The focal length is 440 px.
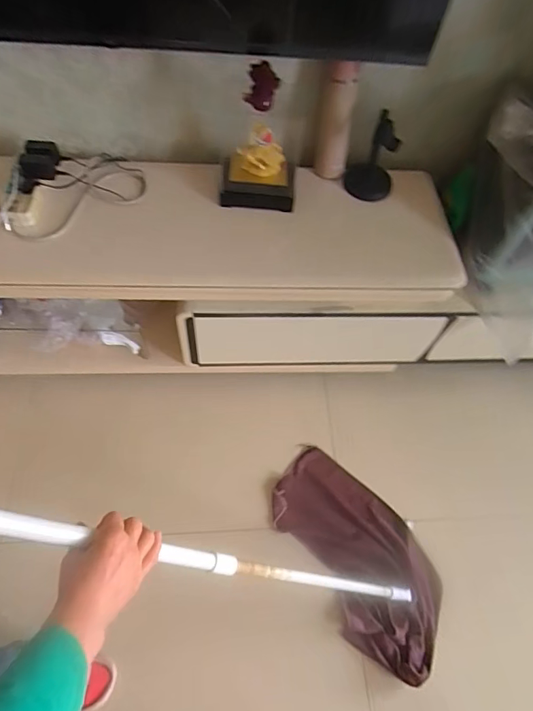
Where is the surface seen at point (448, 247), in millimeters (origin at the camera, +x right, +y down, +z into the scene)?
(383, -227, 931)

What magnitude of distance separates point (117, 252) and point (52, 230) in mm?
128

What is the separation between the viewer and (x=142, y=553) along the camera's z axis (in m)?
0.48

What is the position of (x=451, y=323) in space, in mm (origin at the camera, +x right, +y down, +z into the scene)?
(416, -71, 991)

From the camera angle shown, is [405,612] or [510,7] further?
[405,612]

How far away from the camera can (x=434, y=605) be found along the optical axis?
0.97m

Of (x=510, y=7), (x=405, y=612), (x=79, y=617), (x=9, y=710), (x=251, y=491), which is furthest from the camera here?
(x=251, y=491)

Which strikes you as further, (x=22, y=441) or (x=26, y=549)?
(x=22, y=441)

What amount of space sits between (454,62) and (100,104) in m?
0.68

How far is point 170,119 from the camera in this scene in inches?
34.77

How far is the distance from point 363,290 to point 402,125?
0.36 meters

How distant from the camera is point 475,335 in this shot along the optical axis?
1008 mm

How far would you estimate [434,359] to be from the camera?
3.760 ft

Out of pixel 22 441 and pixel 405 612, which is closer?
pixel 405 612

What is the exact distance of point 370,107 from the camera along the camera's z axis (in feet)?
2.81

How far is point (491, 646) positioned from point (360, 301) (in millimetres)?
1078

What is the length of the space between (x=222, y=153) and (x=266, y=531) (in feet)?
2.78

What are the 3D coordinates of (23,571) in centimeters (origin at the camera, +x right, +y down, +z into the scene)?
(-53.5, 47.6, 97.3)

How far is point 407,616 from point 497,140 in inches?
37.20

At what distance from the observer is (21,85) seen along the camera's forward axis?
0.86 meters

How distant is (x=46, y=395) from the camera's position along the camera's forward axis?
1285mm

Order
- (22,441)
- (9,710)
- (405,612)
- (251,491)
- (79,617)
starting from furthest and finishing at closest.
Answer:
(22,441), (251,491), (405,612), (79,617), (9,710)

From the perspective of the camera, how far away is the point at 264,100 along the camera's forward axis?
2.458ft
